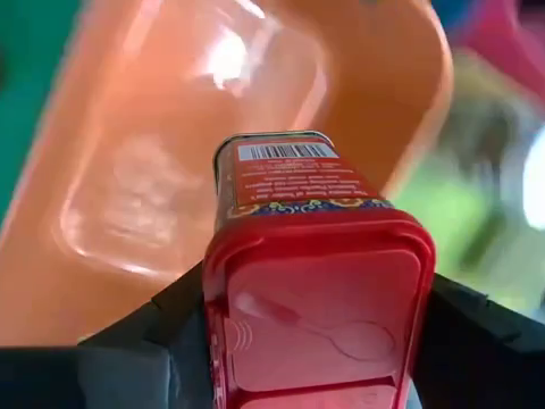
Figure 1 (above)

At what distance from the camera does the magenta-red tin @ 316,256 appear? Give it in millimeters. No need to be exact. 66mm
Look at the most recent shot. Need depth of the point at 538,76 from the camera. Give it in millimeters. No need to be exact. 203mm
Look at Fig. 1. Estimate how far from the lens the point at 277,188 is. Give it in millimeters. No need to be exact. 83mm
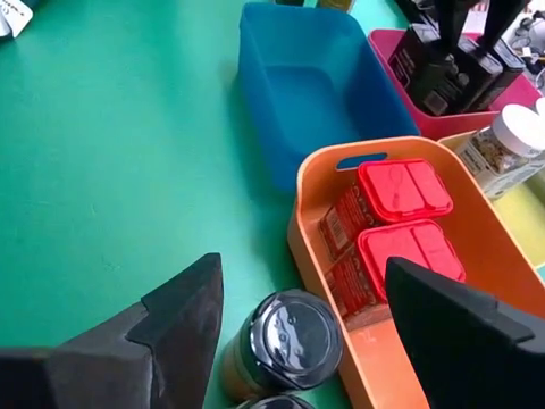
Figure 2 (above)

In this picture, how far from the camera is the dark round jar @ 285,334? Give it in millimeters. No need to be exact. 160mm
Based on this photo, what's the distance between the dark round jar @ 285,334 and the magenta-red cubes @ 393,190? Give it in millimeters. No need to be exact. 134mm
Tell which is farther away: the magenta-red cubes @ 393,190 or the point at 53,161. the point at 53,161
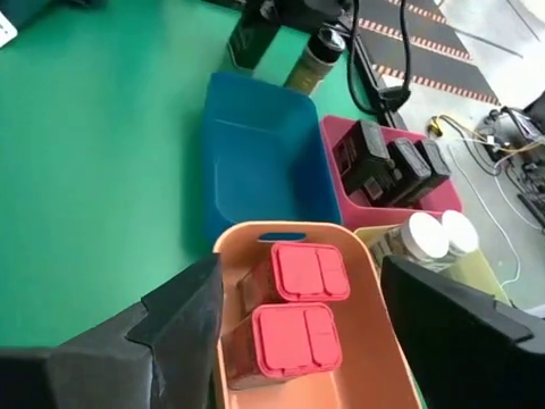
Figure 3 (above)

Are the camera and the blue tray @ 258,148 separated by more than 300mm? yep
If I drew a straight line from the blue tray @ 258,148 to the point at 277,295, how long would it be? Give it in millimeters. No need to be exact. 230mm
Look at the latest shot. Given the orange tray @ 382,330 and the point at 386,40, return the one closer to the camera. the orange tray @ 382,330
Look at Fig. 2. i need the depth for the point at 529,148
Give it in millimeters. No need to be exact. 280mm
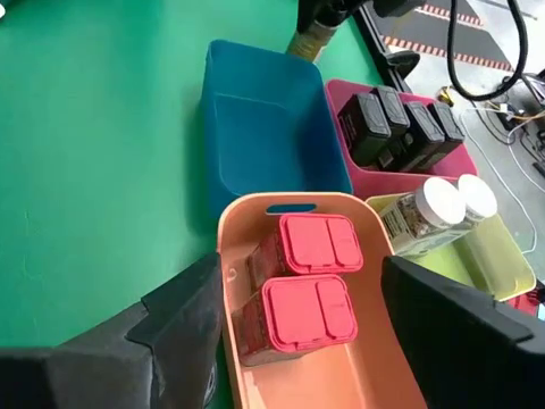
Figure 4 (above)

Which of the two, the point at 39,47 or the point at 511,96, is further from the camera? the point at 511,96
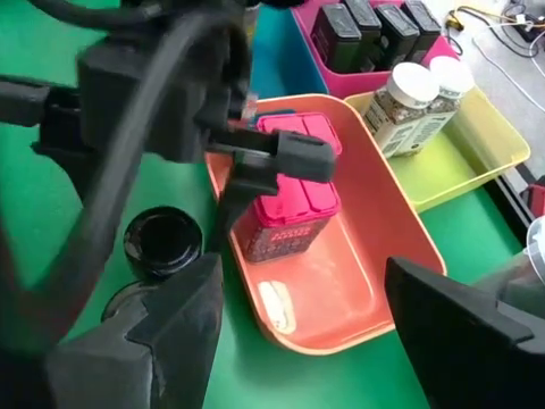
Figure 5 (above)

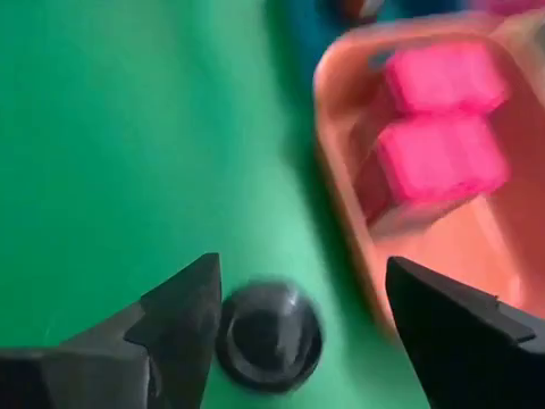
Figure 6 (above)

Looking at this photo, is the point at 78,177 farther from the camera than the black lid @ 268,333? yep
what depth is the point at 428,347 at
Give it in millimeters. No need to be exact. 81mm
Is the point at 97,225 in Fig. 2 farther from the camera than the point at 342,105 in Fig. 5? nope
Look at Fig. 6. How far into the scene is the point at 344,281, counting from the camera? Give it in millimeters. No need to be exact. 265mm
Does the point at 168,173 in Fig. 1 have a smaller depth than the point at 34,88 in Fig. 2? yep
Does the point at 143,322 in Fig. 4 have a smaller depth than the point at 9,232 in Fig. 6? yep
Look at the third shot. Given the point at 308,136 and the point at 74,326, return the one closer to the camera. the point at 74,326
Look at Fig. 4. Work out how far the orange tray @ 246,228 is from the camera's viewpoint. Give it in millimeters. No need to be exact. 311mm
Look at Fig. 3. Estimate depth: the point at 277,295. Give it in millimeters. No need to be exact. 273mm
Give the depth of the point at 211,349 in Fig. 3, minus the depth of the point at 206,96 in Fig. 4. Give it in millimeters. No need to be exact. -285mm
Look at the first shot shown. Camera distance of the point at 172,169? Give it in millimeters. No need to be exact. 217mm
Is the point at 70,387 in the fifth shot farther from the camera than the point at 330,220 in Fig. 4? nope
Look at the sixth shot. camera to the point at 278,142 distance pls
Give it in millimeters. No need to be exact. 299mm
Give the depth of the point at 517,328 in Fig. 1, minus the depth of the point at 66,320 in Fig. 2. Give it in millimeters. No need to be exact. -179mm
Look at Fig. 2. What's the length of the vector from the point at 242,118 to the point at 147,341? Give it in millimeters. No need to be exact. 327mm
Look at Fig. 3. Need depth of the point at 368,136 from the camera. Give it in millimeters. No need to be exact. 416mm
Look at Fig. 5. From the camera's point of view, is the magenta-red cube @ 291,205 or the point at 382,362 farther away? the point at 382,362
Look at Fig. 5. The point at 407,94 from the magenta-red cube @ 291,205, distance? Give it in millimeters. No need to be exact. 152mm
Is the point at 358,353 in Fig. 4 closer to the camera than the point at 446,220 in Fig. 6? nope
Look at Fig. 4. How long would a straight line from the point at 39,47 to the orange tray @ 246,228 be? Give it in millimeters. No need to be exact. 285mm
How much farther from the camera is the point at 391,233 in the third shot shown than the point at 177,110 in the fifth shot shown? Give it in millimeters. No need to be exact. 217mm
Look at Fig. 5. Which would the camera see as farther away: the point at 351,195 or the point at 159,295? the point at 351,195
